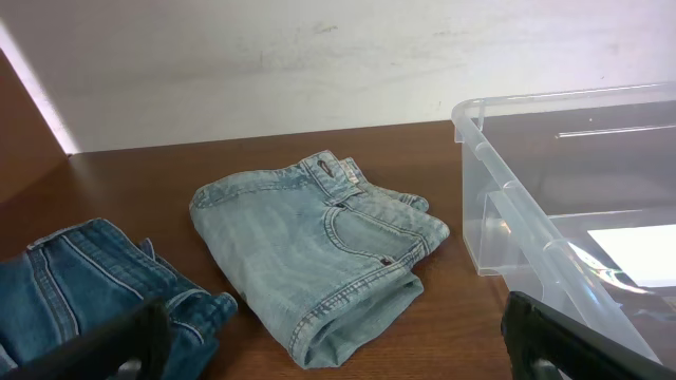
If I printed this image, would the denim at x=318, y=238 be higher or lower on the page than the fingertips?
Higher.
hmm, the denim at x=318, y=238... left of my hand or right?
Left.
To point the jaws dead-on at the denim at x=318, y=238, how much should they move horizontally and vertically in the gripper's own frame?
2.0 cm to the left / 11.5 cm down.
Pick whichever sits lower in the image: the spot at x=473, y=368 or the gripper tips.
The spot at x=473, y=368.
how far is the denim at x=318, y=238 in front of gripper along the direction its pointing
20.9 cm.
